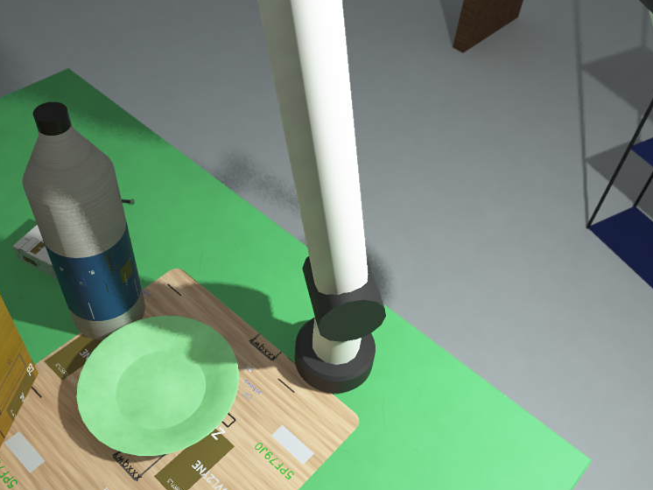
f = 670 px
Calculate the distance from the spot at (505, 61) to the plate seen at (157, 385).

about 205.8 cm

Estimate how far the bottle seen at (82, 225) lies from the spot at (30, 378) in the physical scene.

about 21.6 cm

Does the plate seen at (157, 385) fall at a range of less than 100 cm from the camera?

yes

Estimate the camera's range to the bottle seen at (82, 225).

about 67.1 cm

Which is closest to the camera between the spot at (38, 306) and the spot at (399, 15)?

the spot at (38, 306)

